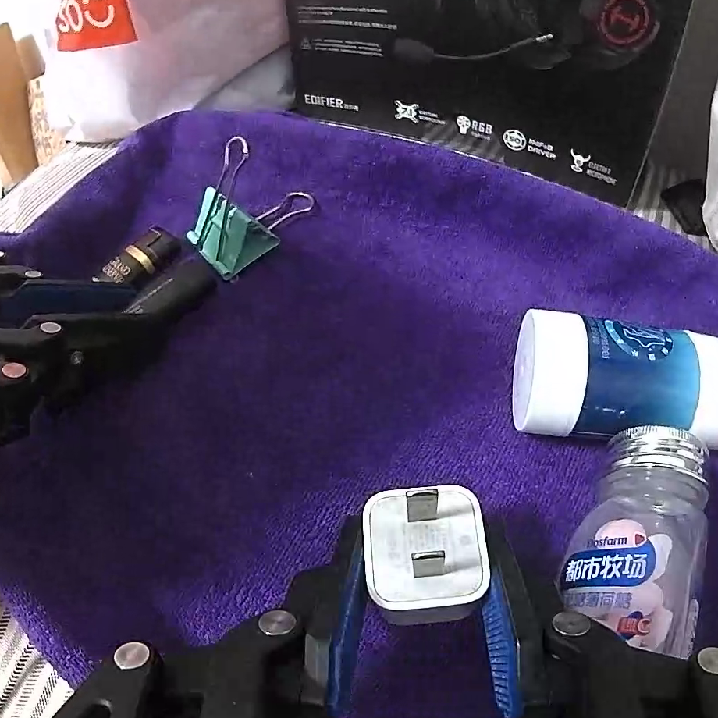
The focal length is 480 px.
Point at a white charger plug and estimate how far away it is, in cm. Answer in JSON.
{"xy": [424, 549], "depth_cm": 10.1}
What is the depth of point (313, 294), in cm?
17.3
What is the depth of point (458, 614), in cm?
9.8
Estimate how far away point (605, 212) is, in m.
0.157
